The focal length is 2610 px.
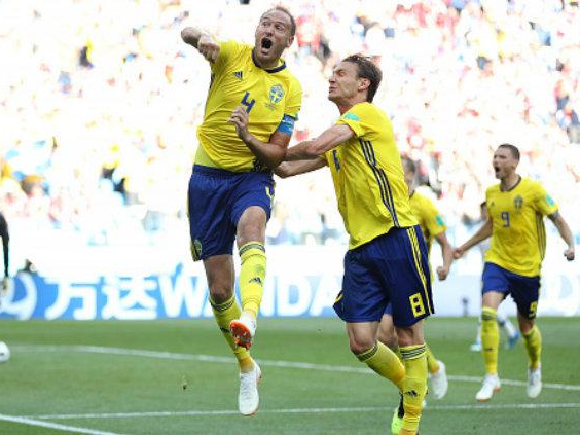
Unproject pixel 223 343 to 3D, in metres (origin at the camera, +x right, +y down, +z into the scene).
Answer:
(-0.95, 1.81, 37.34)

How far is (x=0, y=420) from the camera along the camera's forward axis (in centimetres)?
1898

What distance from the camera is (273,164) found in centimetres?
1477

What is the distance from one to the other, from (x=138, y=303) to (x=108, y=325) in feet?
12.2

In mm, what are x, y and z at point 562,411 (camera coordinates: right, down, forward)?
(2060, 1472, 19734)

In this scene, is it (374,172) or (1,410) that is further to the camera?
(1,410)

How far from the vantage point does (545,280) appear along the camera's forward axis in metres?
54.3

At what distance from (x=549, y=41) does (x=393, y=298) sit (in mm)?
50684

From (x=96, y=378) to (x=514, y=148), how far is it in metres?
5.74

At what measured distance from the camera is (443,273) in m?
22.3

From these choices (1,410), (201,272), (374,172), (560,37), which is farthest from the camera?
(560,37)

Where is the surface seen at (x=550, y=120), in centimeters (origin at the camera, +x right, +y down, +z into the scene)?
(625, -232, 6244)

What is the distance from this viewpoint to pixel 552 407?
20.4m

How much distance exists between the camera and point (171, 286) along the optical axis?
51.6 metres

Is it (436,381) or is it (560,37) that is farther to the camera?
(560,37)

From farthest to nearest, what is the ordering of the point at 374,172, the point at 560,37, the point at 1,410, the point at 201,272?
the point at 560,37, the point at 201,272, the point at 1,410, the point at 374,172

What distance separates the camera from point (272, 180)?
15.6 metres

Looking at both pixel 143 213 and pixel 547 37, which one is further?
pixel 547 37

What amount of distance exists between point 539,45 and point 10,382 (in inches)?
1576

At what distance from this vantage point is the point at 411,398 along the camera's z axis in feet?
48.0

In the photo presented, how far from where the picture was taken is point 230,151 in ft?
50.6

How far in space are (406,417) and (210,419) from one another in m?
4.81

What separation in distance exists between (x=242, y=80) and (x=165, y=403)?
6.60 meters
